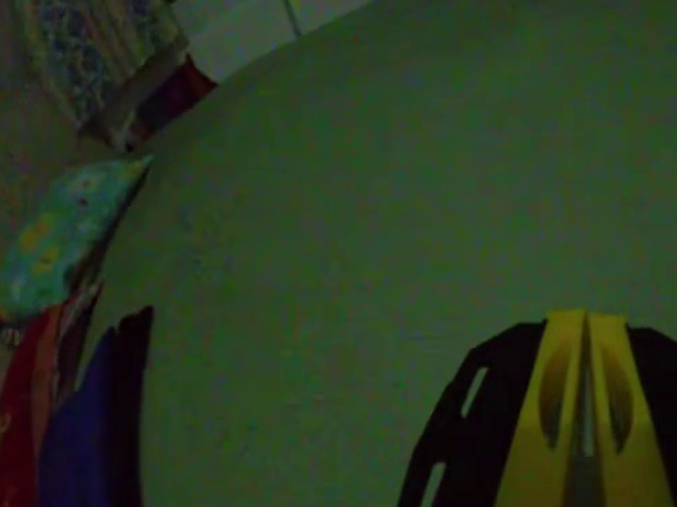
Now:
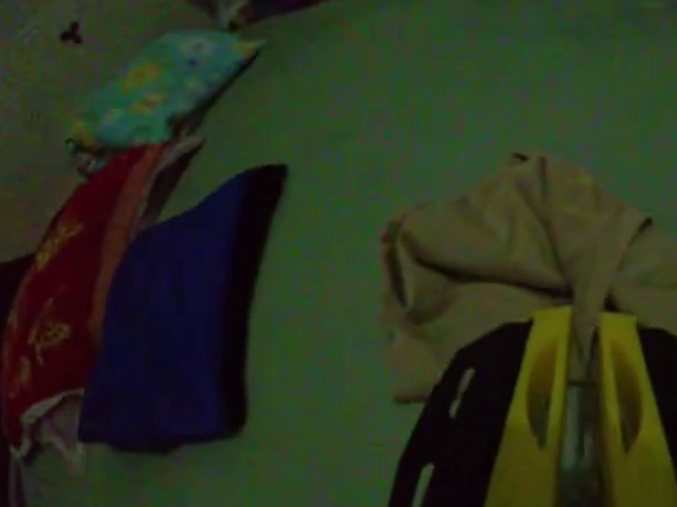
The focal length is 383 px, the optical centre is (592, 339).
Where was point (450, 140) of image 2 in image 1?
[299, 224]
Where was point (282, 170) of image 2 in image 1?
[148, 314]
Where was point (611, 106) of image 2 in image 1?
[488, 114]
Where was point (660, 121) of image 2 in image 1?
[555, 113]
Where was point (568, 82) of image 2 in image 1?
[436, 101]
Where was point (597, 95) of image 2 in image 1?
[471, 106]
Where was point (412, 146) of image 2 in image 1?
[262, 244]
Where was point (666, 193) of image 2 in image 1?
[574, 213]
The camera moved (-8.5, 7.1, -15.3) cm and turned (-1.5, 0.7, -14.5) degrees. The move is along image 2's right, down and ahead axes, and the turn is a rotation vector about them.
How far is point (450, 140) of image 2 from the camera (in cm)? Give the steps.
Match in image 1: (299, 224)
Lens distortion: too large to triangulate
Estimated depth ≈ 49.3 cm
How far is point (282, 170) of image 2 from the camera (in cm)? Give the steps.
Match in image 1: (148, 314)
Lens distortion: too large to triangulate
Estimated depth ≈ 44.7 cm
